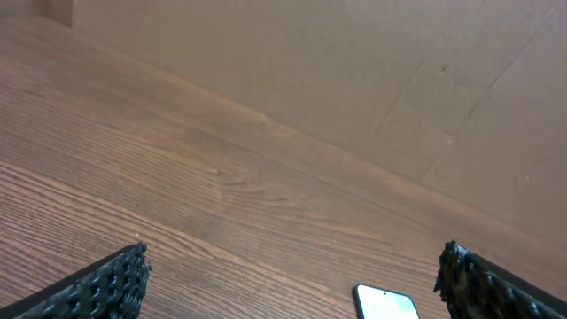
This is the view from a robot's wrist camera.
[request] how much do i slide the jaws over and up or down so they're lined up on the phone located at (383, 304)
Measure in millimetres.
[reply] right: 108; down: 206
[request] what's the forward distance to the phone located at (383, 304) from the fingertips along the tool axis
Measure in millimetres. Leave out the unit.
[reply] 140
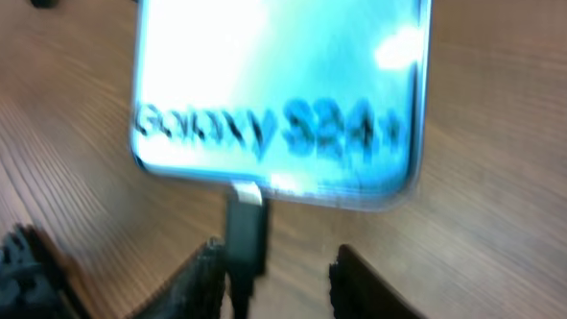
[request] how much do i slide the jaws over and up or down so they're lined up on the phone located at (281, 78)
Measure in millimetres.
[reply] left: 0; up: 56
